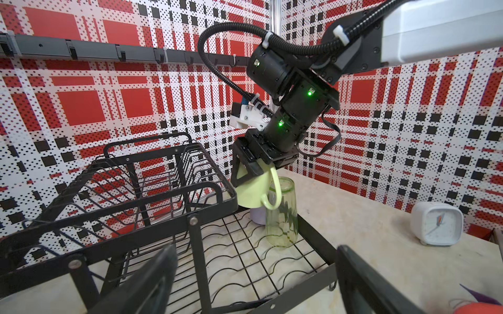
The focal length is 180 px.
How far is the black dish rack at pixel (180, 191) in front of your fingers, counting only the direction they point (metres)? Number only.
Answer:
0.079
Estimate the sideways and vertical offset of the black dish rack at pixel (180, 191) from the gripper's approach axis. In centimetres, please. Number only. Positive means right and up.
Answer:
-7.3, -2.1
